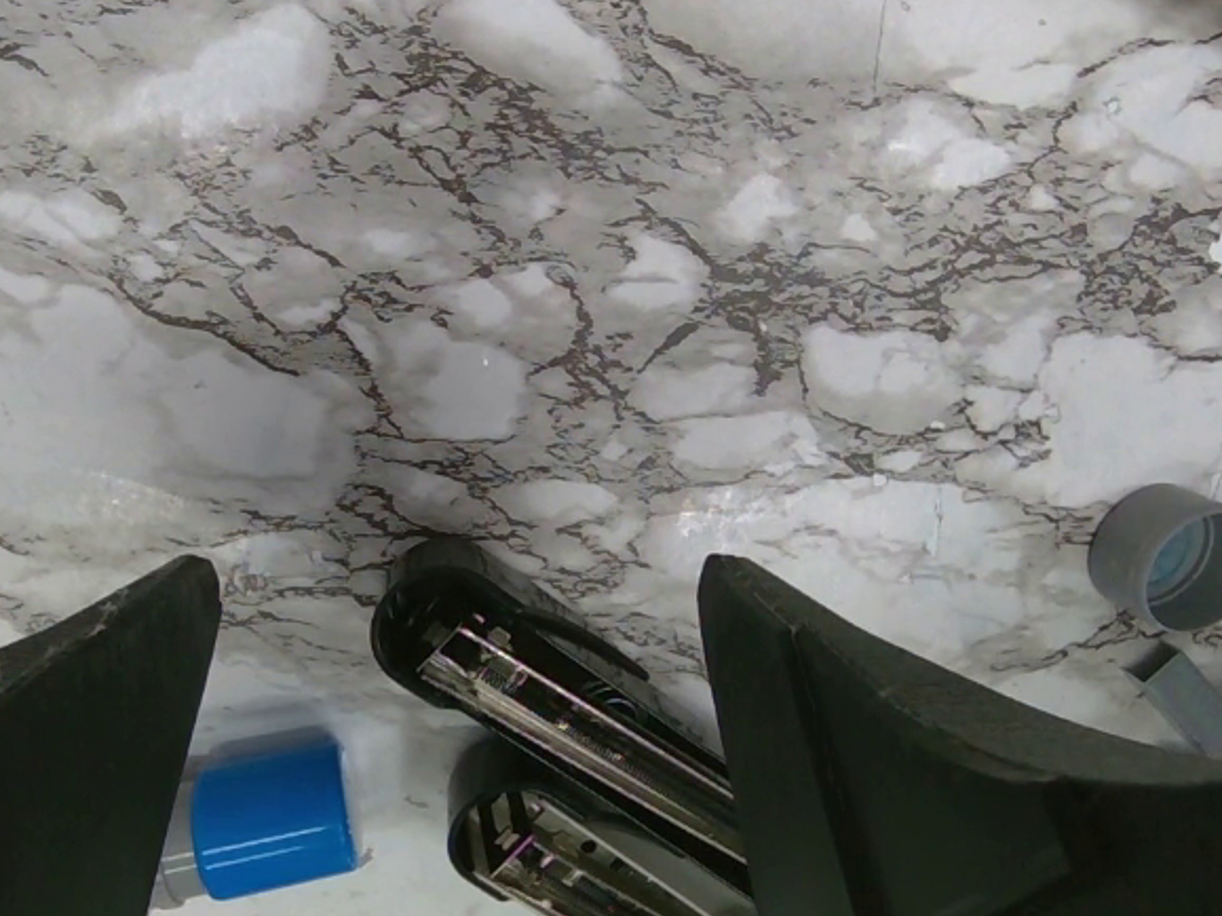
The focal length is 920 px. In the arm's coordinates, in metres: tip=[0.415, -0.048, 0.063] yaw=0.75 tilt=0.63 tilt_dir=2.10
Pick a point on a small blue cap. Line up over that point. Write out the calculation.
Small blue cap: pixel (271, 807)
Going straight down, the gripper lands at: (435, 492)
Error right in the picture ≈ -0.037 m
Error up in the picture ≈ -0.061 m
Picture right, in the arm's axes = (cos(yaw), sin(yaw)) = (cos(0.75), sin(0.75)) = (0.732, 0.682)
Picture up, in the arm's axes = (-sin(yaw), cos(yaw)) = (-0.682, 0.732)
Move = error right * picture right + error up * picture up = -0.037 * (0.732, 0.682) + (-0.061) * (-0.682, 0.732) = (0.015, -0.070) m
New position = tip + move = (0.415, -0.048) + (0.015, -0.070) = (0.430, -0.118) m
Length of the move = sqrt(0.015^2 + (-0.070)^2) = 0.072 m
Lined up already (within 0.02 m)? 0.072 >= 0.02, so no
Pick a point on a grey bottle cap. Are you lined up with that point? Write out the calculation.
Grey bottle cap: pixel (1178, 545)
Going straight down, the gripper lands at: (435, 492)
Error right in the picture ≈ 0.182 m
Error up in the picture ≈ -0.022 m
Picture right, in the arm's axes = (cos(yaw), sin(yaw)) = (cos(0.75), sin(0.75)) = (0.732, 0.682)
Picture up, in the arm's axes = (-sin(yaw), cos(yaw)) = (-0.682, 0.732)
Move = error right * picture right + error up * picture up = 0.182 * (0.732, 0.682) + (-0.022) * (-0.682, 0.732) = (0.148, 0.108) m
New position = tip + move = (0.415, -0.048) + (0.148, 0.108) = (0.563, 0.060) m
Length of the move = sqrt(0.148^2 + 0.108^2) = 0.183 m
Lined up (within 0.02 m)? 0.183 >= 0.02, so no
